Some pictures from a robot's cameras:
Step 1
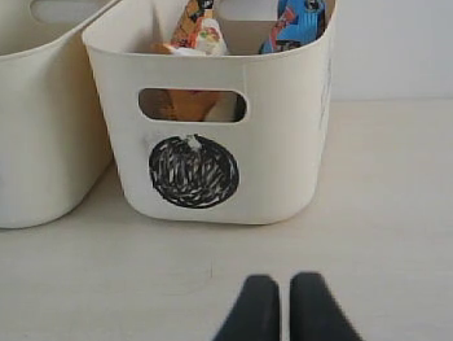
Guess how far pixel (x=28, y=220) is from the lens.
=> 0.519 m
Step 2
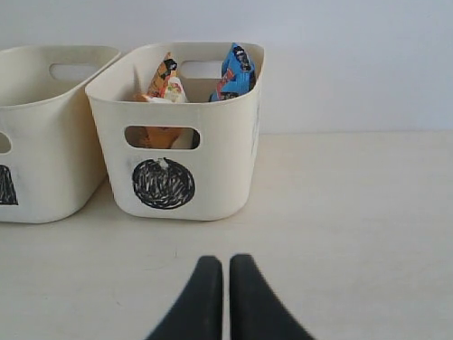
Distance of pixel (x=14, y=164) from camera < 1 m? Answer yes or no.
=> yes
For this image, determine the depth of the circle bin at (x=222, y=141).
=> 0.440 m
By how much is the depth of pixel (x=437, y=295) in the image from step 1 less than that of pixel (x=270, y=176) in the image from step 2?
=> 0.171 m
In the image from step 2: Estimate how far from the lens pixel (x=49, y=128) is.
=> 0.444 m
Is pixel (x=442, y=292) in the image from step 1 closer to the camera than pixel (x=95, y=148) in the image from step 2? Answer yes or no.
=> yes
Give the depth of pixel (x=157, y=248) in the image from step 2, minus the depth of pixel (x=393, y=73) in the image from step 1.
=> -0.210 m
